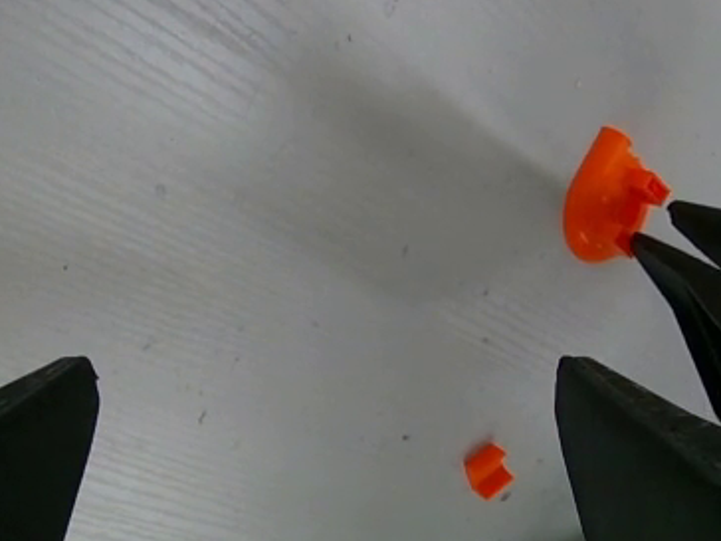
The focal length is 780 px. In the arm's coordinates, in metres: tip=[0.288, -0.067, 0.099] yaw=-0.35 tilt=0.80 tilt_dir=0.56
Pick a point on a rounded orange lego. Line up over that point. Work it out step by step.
Rounded orange lego: at (611, 195)
Going straight down, the gripper lands at: (163, 272)
Offset right in the picture ≈ 0.178 m
Offset up in the picture ≈ 0.005 m
Picture right, in the arm's axes = (cos(yaw), sin(yaw)) = (cos(-0.35), sin(-0.35)) = (0.939, -0.343)
Picture up, in the arm's axes = (-sin(yaw), cos(yaw)) = (0.343, 0.939)
Move = offset right × picture right + offset up × picture up = 0.178 × (0.939, -0.343) + 0.005 × (0.343, 0.939) = (0.169, -0.056) m
Goal = tip + move = (0.288, -0.067) + (0.169, -0.056) = (0.457, -0.123) m
Length of the move = √(0.169² + (-0.056)²) = 0.178 m
Lined up to begin with (within 0.02 m)? 0.178 ≥ 0.02, so no
